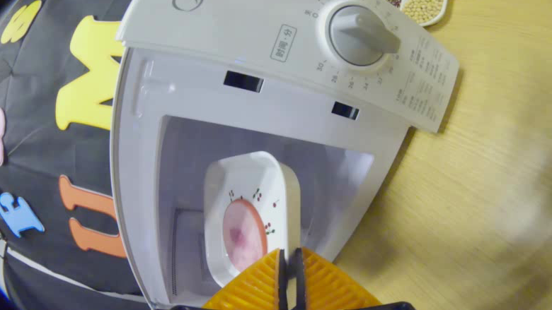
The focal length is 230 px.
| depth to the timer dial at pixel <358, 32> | 9.4 centimetres |
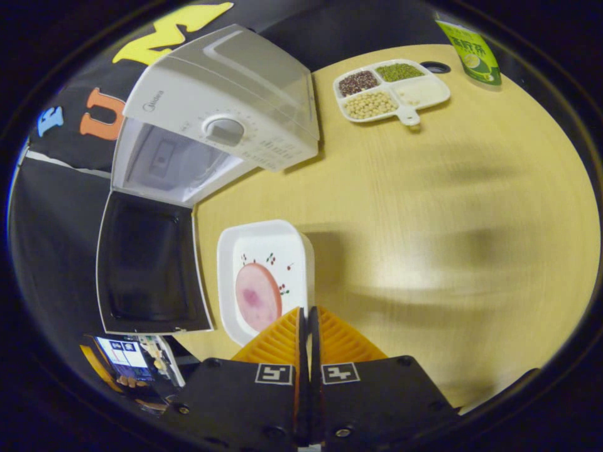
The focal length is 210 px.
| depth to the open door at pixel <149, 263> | 35.8 centimetres |
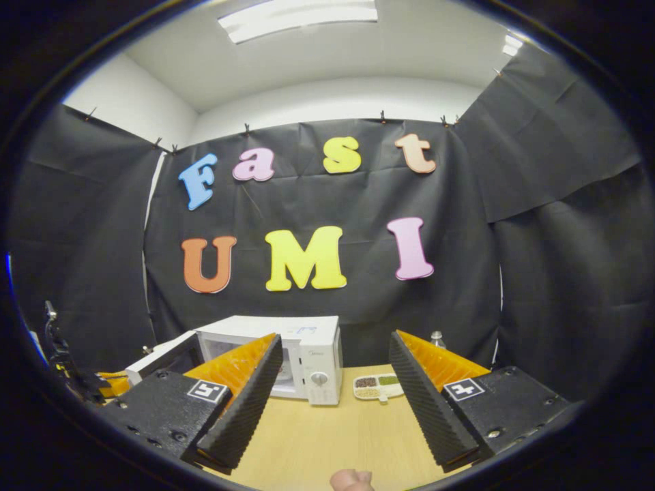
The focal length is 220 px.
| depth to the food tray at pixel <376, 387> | 53.2 centimetres |
